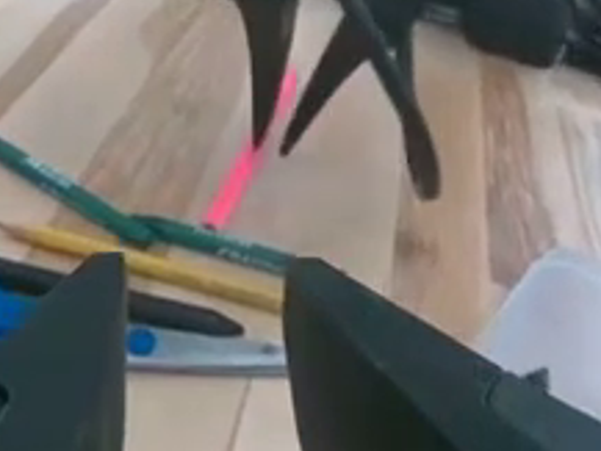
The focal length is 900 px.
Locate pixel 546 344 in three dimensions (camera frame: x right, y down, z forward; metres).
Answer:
(0.092, 0.045, 0.381)

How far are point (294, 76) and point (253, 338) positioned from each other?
0.210 m

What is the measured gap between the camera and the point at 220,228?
373mm

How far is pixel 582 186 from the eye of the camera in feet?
1.705

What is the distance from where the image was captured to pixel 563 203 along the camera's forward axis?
49.7 centimetres

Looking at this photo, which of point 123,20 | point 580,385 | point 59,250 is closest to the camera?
point 59,250

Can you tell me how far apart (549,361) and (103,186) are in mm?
187

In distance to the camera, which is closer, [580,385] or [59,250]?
[59,250]

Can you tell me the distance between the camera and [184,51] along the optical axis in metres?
0.480

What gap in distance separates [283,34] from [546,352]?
6.41 inches

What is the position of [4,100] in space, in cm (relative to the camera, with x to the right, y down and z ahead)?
(-13.2, -5.5, 38.3)

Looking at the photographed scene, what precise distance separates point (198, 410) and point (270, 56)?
16.2 centimetres

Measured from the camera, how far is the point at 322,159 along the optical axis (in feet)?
1.456

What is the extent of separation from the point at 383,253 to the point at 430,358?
0.322 m

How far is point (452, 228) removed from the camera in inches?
17.24

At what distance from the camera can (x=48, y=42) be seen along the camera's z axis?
435 millimetres

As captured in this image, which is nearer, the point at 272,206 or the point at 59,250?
the point at 59,250

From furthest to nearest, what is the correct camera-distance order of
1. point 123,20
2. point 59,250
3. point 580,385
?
point 123,20 > point 580,385 > point 59,250

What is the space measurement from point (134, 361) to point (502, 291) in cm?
18.3

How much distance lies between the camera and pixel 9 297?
11.39 inches

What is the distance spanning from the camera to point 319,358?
0.307 feet

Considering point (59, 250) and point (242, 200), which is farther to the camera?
point (242, 200)

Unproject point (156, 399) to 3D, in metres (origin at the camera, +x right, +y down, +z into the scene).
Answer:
(-0.047, 0.056, 0.291)
